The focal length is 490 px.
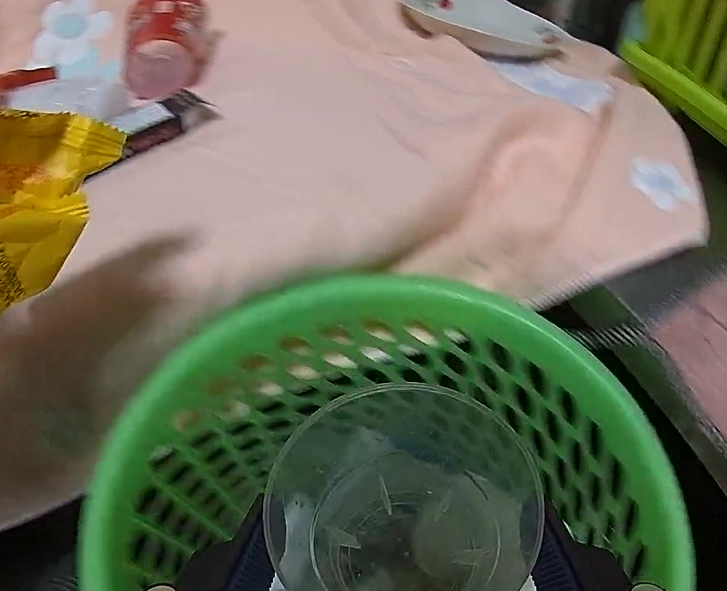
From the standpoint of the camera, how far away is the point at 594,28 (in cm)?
52.6

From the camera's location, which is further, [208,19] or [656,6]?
[208,19]

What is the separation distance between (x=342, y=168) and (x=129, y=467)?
186 mm

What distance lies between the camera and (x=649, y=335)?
203 millimetres

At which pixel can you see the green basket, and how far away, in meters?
(663,475), 0.182 meters

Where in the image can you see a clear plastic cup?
[402,515]

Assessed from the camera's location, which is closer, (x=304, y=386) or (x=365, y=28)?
(x=304, y=386)

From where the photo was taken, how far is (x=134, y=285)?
21.1 cm

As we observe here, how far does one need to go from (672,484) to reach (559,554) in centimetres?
14.5

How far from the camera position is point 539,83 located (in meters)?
0.388

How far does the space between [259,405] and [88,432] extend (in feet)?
0.332

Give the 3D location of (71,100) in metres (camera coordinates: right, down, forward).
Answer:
(-0.209, -0.150, 0.286)

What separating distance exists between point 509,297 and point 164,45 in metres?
0.307

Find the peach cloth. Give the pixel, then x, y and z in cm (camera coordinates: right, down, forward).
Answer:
(321, 104), at (-3.0, -13.4, 32.0)

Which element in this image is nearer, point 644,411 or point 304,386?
point 644,411

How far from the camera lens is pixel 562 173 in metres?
0.271

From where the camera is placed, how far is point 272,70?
1.207ft

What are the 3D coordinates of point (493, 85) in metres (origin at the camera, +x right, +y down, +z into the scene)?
(0.097, -0.168, 0.349)

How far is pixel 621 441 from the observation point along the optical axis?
207 mm

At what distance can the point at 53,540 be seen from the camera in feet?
0.833
